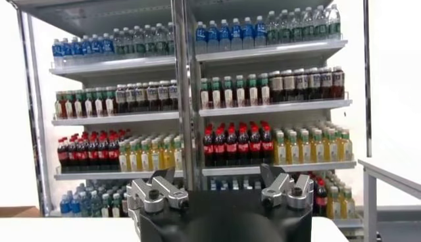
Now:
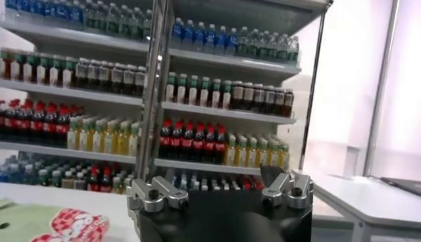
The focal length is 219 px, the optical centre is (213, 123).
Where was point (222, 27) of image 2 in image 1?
[247, 19]
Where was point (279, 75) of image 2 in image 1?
[322, 54]
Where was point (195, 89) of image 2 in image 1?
[230, 90]
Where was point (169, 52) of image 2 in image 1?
[197, 59]
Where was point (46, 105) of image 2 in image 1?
[98, 134]
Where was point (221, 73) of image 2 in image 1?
[258, 66]
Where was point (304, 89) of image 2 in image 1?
[357, 61]
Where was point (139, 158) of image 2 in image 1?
[186, 171]
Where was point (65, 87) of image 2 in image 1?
[110, 114]
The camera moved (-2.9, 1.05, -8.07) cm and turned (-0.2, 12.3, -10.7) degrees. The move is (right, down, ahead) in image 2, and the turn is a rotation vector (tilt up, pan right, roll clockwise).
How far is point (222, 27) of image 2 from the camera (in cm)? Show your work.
Match in image 1: (247, 19)
Lens distortion: small
Without the rotation = (247, 19) rotated by (0.2, -12.3, 10.7) degrees = (218, 24)
Shift in x = 218 - 222 = -4 px, too small to triangulate
Depth ~ 140.8 cm
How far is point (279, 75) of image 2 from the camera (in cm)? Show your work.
Match in image 1: (322, 54)
Lens distortion: small
Without the rotation = (322, 54) rotated by (0.2, -12.3, 10.7) degrees = (278, 74)
Shift in x = 278 - 279 = -1 px, too small to triangulate
Depth ~ 158.7 cm
